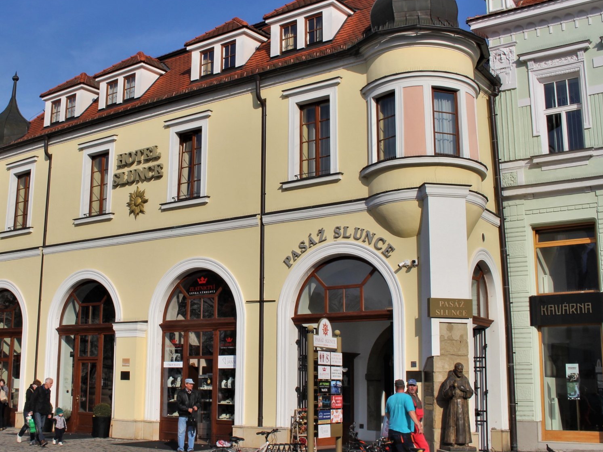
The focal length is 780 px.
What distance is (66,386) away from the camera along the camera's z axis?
75.6 feet

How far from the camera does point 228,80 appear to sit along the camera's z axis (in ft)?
67.7

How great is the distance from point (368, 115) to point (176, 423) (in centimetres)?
931

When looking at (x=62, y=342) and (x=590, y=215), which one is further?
(x=62, y=342)

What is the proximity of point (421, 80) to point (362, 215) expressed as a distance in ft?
10.7

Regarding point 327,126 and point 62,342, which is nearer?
point 327,126

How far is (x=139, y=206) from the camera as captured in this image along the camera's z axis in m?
21.9

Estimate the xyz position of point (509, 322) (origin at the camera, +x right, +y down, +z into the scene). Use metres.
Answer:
(4.94, 2.29, 19.05)

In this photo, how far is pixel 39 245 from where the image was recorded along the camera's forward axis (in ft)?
79.8

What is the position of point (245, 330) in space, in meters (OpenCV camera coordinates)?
(-1.38, 2.57, 18.99)

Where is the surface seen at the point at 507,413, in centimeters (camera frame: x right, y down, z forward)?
(475, 435, 1848)

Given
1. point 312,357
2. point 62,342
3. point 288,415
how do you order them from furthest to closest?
point 62,342, point 288,415, point 312,357

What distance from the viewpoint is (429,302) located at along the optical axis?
16.0 meters

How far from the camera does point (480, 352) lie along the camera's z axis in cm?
1848

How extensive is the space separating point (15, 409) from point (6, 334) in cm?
251

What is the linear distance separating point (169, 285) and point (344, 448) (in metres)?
7.88

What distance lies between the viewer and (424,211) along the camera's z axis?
54.6 ft

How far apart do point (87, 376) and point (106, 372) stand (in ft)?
2.96

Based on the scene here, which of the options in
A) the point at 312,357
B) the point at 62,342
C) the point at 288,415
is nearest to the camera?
the point at 312,357

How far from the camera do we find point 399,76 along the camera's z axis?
17.5 meters

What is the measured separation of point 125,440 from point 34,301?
626 centimetres

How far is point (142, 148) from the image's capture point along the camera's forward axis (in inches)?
880
